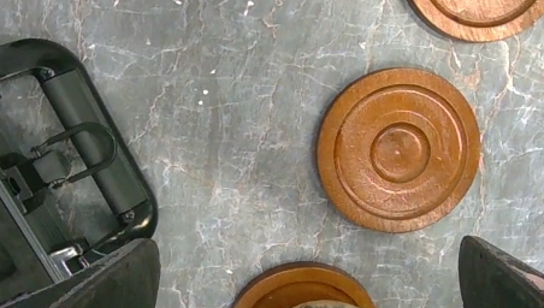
- Of the two, the point at [65, 166] and the point at [149, 289], which is closest to the camera?
A. the point at [149, 289] B. the point at [65, 166]
- A. the point at [149, 289]
- How far off is the point at [45, 284] from whoever took this picture?
A. 42.7cm B. 29.8cm
- B. 29.8cm
- Say how far the point at [45, 284] is from the point at [408, 18].
A. 11.5cm B. 7.5cm C. 27.0cm D. 17.6cm
- C. 27.0cm
- Check whether the distance from the camera to the point at [110, 4] is below 70cm.
A. Yes B. No
- A. Yes
- What's the distance to the point at [266, 237] from the camera position?
A. 69.5cm B. 18.0cm C. 35.4cm D. 9.2cm
- C. 35.4cm
